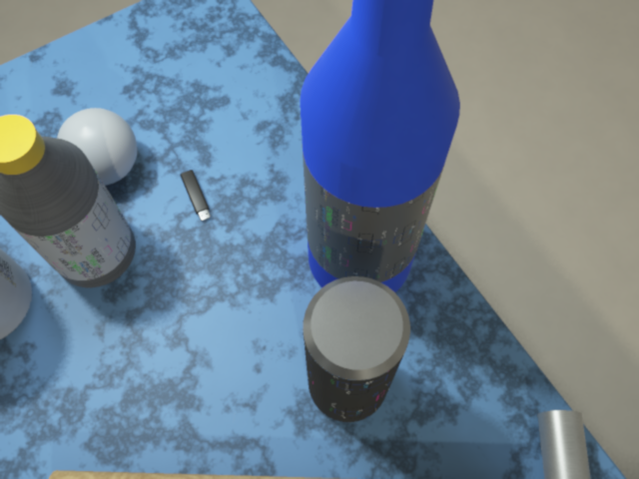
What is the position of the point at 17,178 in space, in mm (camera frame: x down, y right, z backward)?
(-34, -165, -361)

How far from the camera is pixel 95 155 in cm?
46.3

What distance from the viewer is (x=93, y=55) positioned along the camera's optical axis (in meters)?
0.560

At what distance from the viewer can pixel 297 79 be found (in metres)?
0.549

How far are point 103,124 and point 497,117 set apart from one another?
3.124 feet

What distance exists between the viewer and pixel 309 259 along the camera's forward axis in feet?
1.546

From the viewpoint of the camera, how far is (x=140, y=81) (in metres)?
0.549

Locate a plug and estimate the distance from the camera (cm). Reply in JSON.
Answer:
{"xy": [196, 195], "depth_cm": 49.8}

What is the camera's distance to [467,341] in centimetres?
45.6

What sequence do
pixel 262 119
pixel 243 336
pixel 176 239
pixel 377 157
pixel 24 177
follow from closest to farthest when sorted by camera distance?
pixel 377 157
pixel 24 177
pixel 243 336
pixel 176 239
pixel 262 119

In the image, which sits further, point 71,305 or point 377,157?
point 71,305

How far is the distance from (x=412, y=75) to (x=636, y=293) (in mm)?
997

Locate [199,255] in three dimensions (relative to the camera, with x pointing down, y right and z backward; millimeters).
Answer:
(12, -88, -483)

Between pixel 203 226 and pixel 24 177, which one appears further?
pixel 203 226

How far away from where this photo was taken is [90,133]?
1.513ft

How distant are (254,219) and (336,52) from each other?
0.768ft

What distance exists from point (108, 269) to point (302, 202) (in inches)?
5.85

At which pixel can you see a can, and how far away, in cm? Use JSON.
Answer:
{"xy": [353, 346], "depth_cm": 31.7}

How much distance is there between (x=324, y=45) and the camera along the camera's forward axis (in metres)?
1.340
